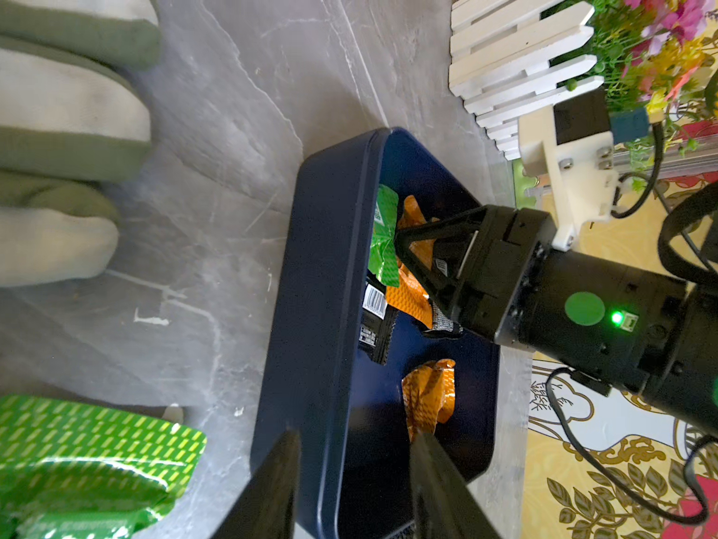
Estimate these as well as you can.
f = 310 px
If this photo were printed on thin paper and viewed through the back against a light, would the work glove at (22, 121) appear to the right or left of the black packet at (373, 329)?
right
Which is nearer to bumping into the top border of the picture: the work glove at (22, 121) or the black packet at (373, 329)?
the work glove
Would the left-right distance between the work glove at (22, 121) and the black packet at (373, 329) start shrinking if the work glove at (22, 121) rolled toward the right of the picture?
yes
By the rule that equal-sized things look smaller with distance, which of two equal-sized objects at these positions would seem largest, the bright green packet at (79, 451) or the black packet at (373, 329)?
the bright green packet
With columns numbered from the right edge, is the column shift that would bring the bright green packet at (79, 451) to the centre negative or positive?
negative
